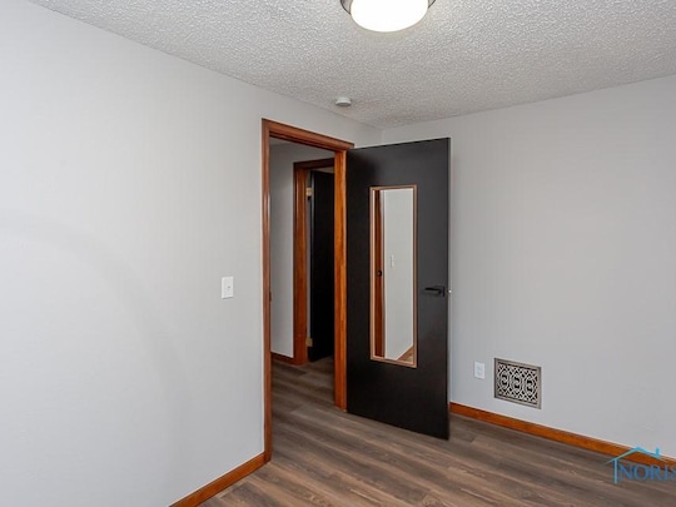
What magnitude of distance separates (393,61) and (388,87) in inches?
14.9

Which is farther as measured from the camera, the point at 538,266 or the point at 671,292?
the point at 538,266

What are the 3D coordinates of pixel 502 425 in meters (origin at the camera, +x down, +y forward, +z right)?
(1.25, 2.92, 1.20)

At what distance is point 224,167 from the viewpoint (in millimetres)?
2272

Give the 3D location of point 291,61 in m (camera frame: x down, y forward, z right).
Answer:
(-0.99, 2.08, -0.24)

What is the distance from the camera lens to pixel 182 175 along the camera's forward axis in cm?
207

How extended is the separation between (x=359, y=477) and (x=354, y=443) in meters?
0.39

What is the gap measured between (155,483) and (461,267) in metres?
2.40

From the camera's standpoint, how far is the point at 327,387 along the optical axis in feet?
12.1

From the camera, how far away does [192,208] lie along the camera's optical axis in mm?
2120

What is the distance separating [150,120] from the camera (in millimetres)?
1935

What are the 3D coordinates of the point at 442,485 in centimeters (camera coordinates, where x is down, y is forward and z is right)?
(129, 223, 58)

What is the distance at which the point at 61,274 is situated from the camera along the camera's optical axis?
5.43 feet

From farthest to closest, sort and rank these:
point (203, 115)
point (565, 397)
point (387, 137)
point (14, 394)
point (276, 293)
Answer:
1. point (276, 293)
2. point (387, 137)
3. point (565, 397)
4. point (203, 115)
5. point (14, 394)

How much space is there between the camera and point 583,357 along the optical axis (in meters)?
2.59

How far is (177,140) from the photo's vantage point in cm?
204

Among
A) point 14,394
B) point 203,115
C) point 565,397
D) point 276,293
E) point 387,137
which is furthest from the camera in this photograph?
point 276,293

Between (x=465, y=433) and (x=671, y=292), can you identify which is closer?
(x=671, y=292)

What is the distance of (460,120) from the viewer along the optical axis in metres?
3.09

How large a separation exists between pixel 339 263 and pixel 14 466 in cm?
220

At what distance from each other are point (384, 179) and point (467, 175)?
664mm

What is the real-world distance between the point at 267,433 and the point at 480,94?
254cm

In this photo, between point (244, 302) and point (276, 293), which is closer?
point (244, 302)
